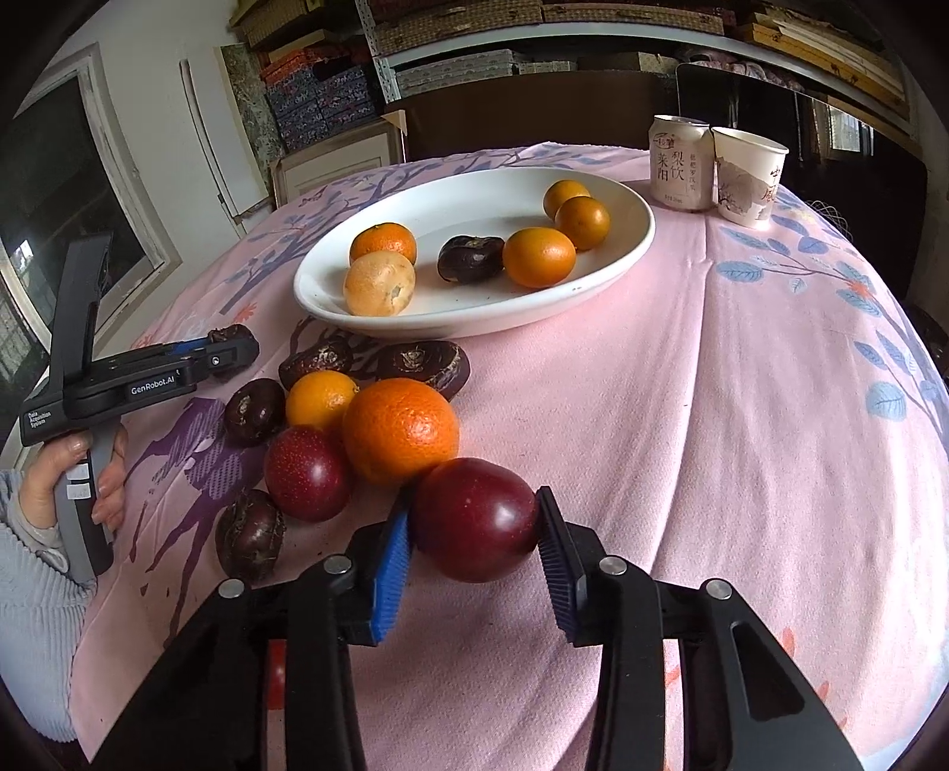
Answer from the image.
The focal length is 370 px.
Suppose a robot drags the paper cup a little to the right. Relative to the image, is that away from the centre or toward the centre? away from the centre
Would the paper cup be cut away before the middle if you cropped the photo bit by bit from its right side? yes
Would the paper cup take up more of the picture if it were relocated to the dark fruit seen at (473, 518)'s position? yes
